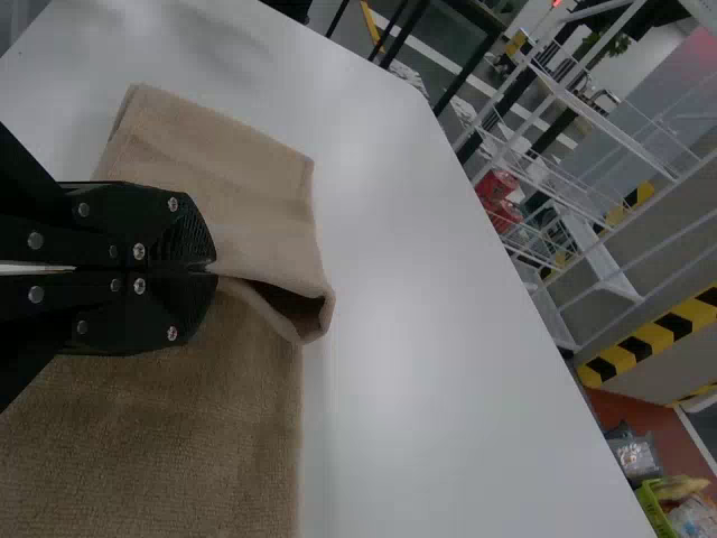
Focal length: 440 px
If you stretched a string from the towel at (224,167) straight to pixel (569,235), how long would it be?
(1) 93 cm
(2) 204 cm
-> (2) 204 cm
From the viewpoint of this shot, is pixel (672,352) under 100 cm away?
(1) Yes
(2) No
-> (2) No
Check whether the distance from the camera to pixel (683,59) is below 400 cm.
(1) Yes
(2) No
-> (1) Yes
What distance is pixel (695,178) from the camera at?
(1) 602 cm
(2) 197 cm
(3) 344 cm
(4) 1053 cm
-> (2) 197 cm
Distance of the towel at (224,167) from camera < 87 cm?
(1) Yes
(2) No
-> (1) Yes
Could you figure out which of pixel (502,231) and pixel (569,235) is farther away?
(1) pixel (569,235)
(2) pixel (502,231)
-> (1) pixel (569,235)
